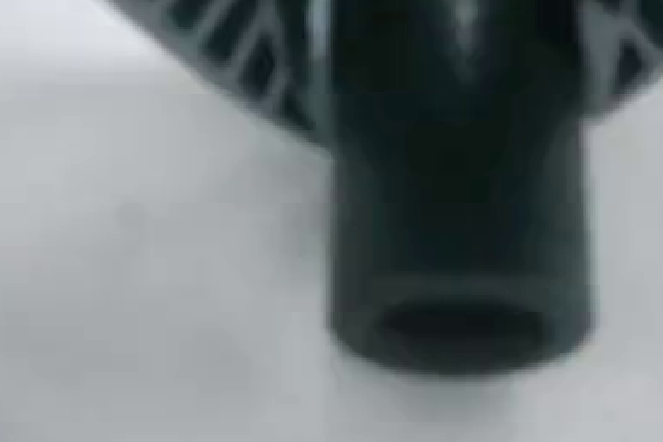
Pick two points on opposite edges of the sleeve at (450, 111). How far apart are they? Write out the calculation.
Physical size ~ 4.1 cm
Endpoints: (332, 111), (583, 111)
Size in the image = 583 - 332 = 251 px
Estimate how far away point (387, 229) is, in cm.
11.6
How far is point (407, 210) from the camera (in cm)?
11.4
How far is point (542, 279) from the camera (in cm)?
11.4
